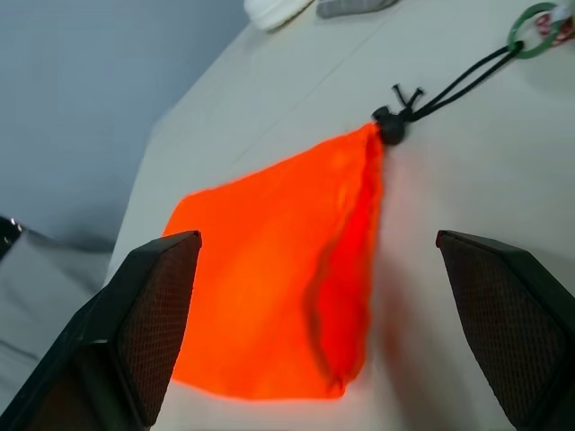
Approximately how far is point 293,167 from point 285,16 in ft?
1.01

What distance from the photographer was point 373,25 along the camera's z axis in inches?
11.23

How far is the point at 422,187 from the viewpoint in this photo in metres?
0.15

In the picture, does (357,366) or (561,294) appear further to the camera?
(357,366)

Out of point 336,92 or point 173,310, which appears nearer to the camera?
point 173,310

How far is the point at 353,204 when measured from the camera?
0.17 meters

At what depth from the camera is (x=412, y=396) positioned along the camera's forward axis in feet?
0.36

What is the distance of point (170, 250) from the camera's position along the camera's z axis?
8.1cm

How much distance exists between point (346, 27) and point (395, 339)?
29.4 centimetres

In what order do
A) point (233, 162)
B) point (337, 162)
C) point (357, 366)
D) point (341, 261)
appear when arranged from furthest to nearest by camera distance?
point (233, 162) > point (337, 162) > point (341, 261) > point (357, 366)

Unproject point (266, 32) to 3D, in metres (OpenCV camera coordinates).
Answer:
(-0.029, -0.266, 0.508)

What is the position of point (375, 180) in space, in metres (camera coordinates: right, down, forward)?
(0.044, -0.018, 0.175)

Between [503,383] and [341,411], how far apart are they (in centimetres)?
6.3

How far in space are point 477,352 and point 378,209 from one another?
9.0 cm

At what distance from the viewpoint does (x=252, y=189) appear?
0.847ft

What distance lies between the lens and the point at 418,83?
19.8cm

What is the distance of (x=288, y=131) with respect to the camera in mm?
283

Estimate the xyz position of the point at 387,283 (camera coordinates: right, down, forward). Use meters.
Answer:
(0.039, 0.026, 0.138)

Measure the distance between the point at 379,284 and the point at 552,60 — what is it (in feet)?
0.38

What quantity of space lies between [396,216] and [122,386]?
0.408 feet

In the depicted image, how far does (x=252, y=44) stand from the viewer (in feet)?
1.77

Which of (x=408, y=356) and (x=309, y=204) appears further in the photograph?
(x=309, y=204)

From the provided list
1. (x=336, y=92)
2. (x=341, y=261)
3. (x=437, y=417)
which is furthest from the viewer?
(x=336, y=92)
